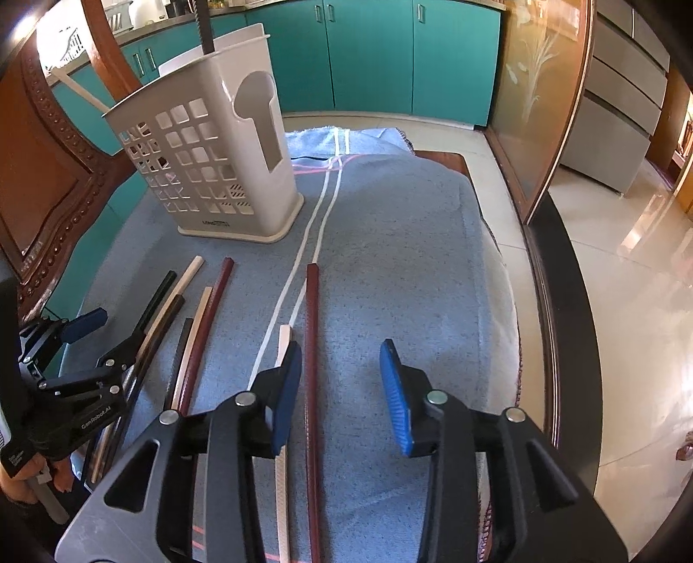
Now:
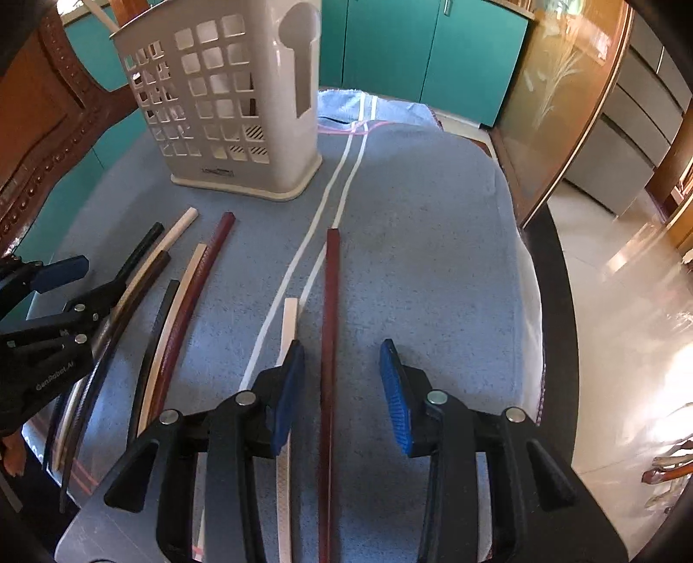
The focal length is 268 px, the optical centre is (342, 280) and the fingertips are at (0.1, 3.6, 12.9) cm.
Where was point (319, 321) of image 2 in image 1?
[303, 343]
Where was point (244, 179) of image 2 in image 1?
[237, 228]
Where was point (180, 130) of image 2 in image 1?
[178, 191]
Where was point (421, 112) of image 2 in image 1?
[392, 137]
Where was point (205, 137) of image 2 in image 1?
[199, 197]
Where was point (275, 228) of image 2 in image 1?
[266, 267]
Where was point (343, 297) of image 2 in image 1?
[322, 321]
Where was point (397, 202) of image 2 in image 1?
[366, 232]
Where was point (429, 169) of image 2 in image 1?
[394, 196]
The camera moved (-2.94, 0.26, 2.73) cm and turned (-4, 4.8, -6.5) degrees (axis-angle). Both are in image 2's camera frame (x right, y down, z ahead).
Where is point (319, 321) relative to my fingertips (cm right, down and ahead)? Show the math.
In image 1: (303, 343)
Lens distortion: small
Corrected for the turn = (303, 343) rotated by (4, -4.8, 6.5) degrees = (275, 318)
Disparity in x = 275 − 319 = -44 px
Pixels from centre = 275 − 342 = -67 px
Depth = (focal length × move right − pixels from centre × move ahead) ÷ disparity = (268 × (-2.94) − (-67) × 2.73) ÷ (-44) = (-787.92 − (-182.91)) ÷ (-44) = -605.01 ÷ (-44) = 13.8 cm
Right of the camera = (x − centre x) × depth ÷ focal length = (319 − 342) × 13.8 ÷ 268 = -1.2 cm
Down from the camera = (y − centre y) × depth ÷ focal length = (321 − 280) × 13.8 ÷ 268 = 2.1 cm
From the fingertips = (right, down, depth) − fingertips = (-1.2, 2.1, 13.8) − (0.1, 3.6, 12.9) = (-1.3, -1.5, 0.9) cm
Between the fingers? maybe
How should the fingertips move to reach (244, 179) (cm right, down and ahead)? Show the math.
In image 1: (237, 228)
Lens distortion: too large to triangulate
Depth by eye ≈ 17.3 cm
Right of the camera ≈ -7.1 cm
Down from the camera ≈ -7.3 cm
From the fingertips = (right, down, depth) − fingertips = (-7.1, -7.3, 17.3) − (0.1, 3.6, 12.9) = (-7.2, -10.9, 4.4) cm
Between the fingers? no
